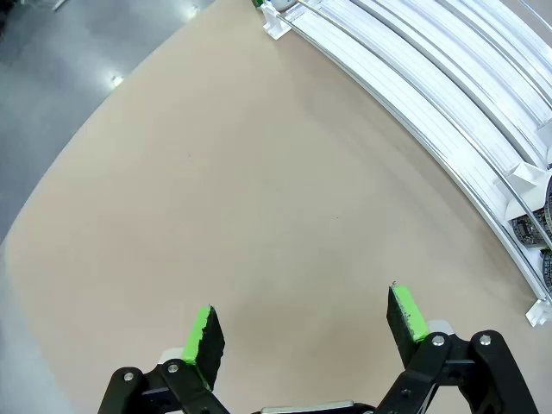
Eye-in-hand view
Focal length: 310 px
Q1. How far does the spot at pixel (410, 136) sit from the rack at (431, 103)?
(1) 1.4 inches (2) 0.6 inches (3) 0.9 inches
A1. 1

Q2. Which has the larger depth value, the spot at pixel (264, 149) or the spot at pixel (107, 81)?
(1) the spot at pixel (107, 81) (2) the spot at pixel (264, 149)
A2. 1

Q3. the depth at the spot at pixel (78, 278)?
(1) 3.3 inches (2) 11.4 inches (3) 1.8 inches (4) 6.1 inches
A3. 2

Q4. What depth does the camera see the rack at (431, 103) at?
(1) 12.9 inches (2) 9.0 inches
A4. 2

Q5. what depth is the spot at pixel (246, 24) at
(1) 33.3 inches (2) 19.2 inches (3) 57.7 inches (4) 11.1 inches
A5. 4

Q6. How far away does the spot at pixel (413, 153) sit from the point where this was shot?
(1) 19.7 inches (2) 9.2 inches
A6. 2

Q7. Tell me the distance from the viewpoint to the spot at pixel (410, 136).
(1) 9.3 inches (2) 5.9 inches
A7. 1

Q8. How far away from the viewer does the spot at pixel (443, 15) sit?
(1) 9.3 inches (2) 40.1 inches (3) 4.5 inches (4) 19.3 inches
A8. 1

